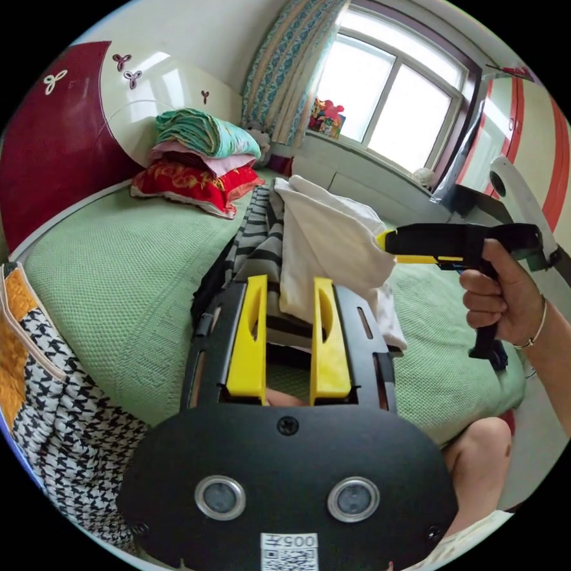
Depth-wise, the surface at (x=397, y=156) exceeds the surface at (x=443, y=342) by 0.905 m.
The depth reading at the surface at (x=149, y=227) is 0.340 m.
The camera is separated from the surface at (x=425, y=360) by 0.295 m.
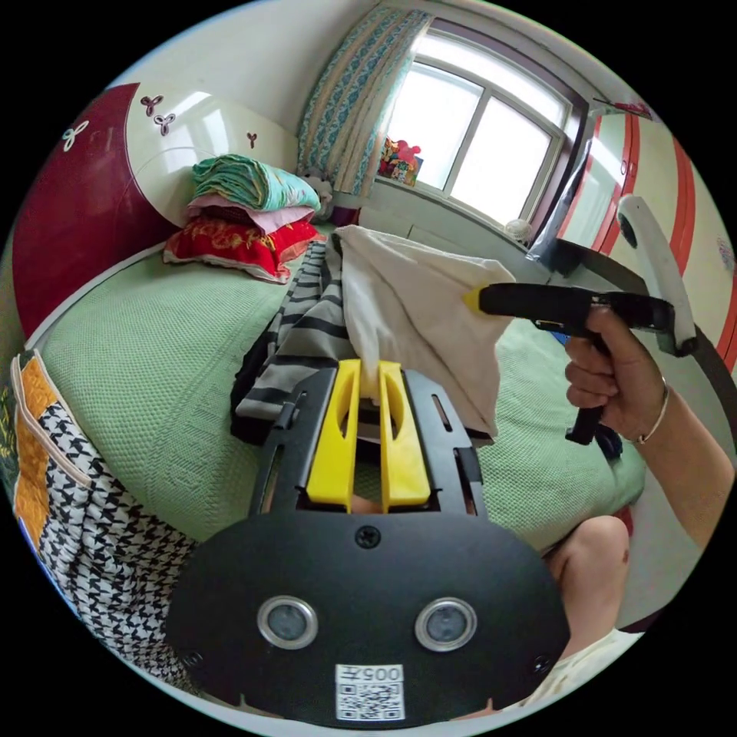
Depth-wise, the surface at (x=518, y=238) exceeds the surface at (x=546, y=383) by 0.694 m.
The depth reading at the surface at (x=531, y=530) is 0.215 m.
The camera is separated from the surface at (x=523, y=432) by 0.345 m.
